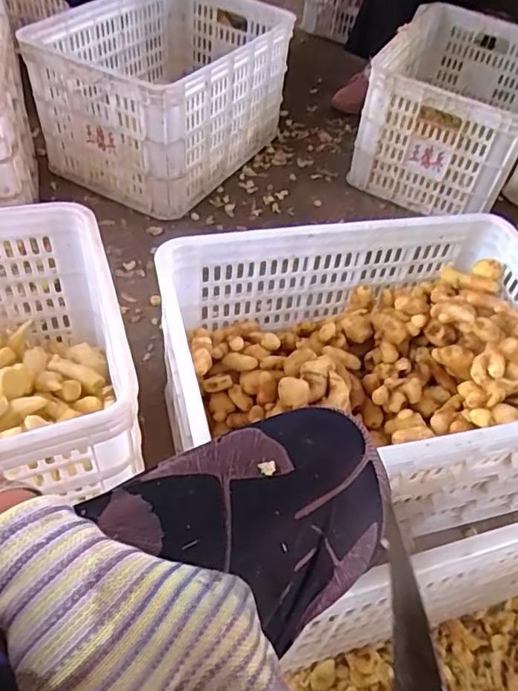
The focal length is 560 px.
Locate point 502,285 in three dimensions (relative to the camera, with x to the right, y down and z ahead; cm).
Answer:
(36.3, -8.9, 81.8)

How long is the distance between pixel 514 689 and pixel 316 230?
2.005 ft

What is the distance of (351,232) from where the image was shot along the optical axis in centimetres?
78.1

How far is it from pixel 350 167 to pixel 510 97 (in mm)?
552

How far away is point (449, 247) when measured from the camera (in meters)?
0.847

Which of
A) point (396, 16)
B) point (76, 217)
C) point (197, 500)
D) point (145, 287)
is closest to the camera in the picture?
point (197, 500)

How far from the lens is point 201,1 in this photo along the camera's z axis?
4.540 ft

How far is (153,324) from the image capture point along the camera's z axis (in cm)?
100.4

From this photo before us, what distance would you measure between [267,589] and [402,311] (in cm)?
56.9

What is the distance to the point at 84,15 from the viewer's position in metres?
1.168

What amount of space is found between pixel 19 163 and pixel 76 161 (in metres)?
0.232

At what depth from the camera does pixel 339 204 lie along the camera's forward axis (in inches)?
52.57

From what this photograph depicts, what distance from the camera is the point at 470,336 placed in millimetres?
821

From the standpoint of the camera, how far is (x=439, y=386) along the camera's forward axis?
83.1cm

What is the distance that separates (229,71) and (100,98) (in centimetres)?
25.7

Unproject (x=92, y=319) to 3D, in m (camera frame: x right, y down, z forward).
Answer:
(-0.263, -0.041, 0.905)

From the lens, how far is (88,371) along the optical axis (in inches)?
32.96

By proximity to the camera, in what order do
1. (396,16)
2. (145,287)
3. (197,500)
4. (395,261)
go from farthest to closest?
(396,16), (145,287), (395,261), (197,500)

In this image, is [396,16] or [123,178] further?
[396,16]

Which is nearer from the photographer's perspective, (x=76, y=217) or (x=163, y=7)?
(x=76, y=217)

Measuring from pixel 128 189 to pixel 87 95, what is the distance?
19.1cm

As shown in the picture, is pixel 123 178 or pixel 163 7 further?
pixel 163 7

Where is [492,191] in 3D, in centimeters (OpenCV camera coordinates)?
(50.3, -33.2, 118.1)
